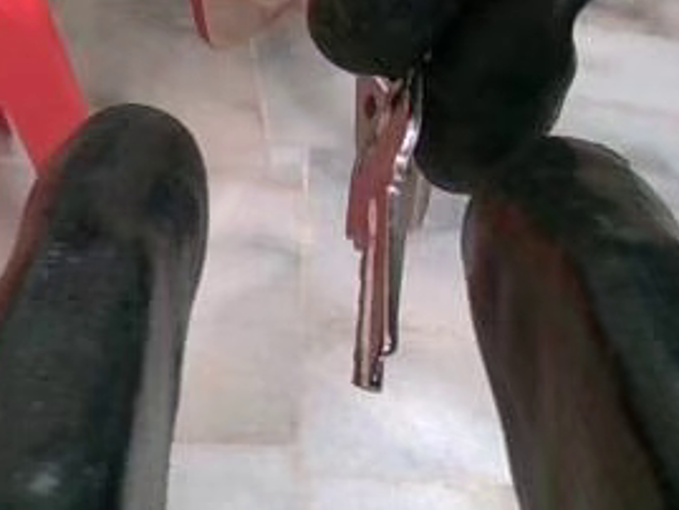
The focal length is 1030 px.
Query: Guess how far the surface at x=26, y=130 is from the lens. I need it in centimetres.
Result: 67.0 centimetres
Query: Estimate the distance from the camera to the surface at x=271, y=102. I need it in centimetres.
Result: 113.7 centimetres
Query: What's the depth to the surface at x=594, y=225? I need it in centimetres.
Result: 8.4 centimetres
Query: Depth reading at the surface at x=569, y=344? I need it in centimetres.
Result: 7.6 centimetres
Query: I'd like the distance from the camera to the surface at x=619, y=266. I need it in centimetres.
Result: 7.6 centimetres
Query: Tell me the distance between the camera and the surface at x=6, y=13. I need it in centimetres.
Result: 62.1 centimetres
Query: Does the surface at x=523, y=31 lie beyond 20 centimetres of the camera? (Y/N)
Result: N
